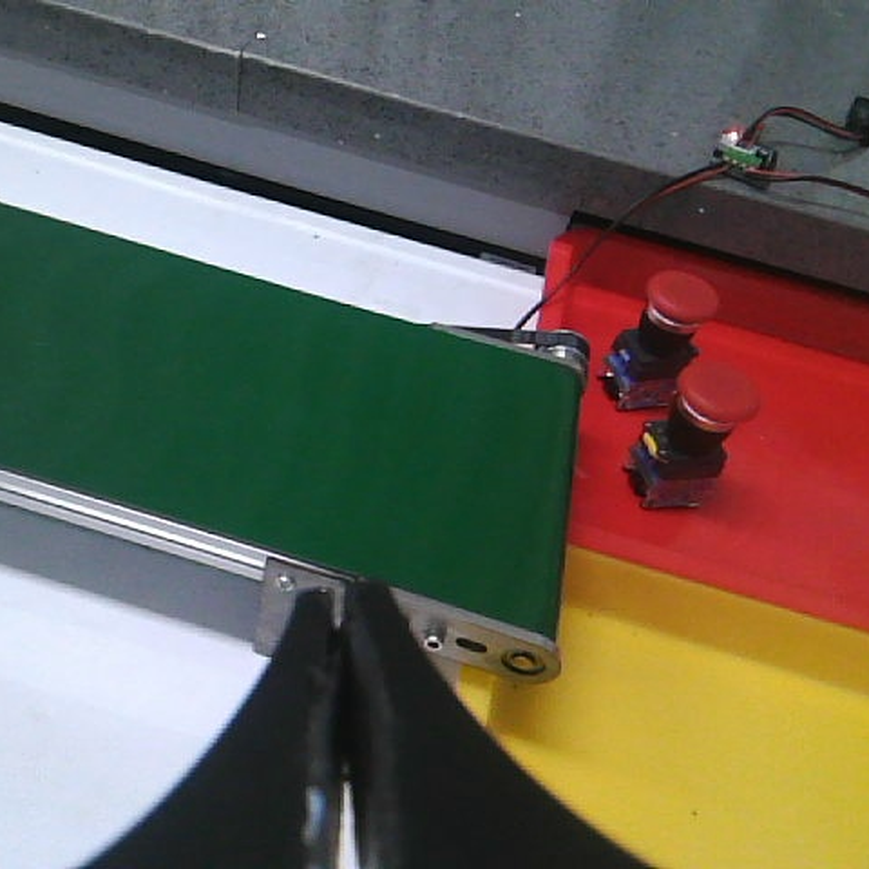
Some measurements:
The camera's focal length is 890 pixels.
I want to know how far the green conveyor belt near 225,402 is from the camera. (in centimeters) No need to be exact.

38 cm.

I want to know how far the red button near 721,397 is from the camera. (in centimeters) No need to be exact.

41 cm.

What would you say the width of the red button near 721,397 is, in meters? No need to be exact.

Probably around 0.04 m.

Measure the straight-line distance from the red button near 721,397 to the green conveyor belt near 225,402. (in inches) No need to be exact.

Estimated: 9 in.

